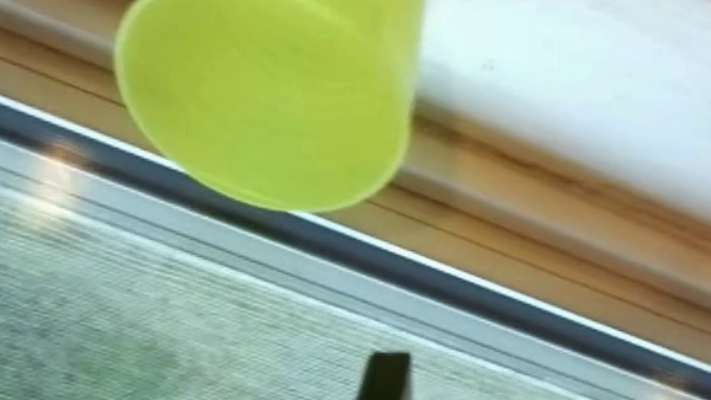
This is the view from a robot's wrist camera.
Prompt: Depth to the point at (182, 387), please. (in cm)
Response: 32.8

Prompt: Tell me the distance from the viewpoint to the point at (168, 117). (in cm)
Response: 22.7

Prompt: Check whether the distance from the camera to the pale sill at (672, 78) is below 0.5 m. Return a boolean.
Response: True

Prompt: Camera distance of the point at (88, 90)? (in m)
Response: 0.339

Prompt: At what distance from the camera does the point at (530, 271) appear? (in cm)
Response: 34.3

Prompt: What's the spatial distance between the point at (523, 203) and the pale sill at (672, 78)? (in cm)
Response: 7.3

